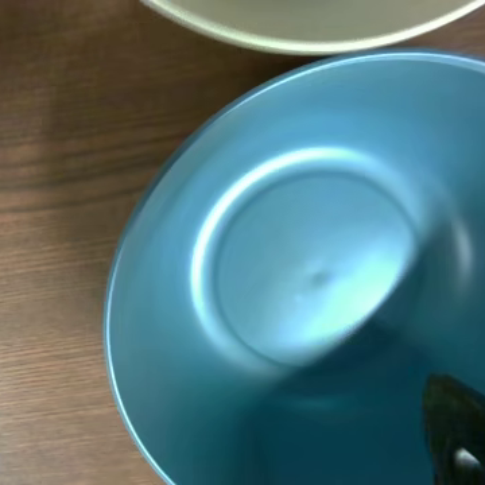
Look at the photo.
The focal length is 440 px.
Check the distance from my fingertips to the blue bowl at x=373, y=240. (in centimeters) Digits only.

13.4

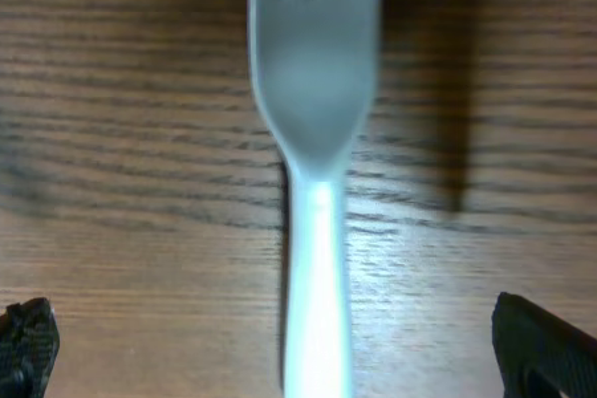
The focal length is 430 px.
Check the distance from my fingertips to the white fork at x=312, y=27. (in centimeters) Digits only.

6.3

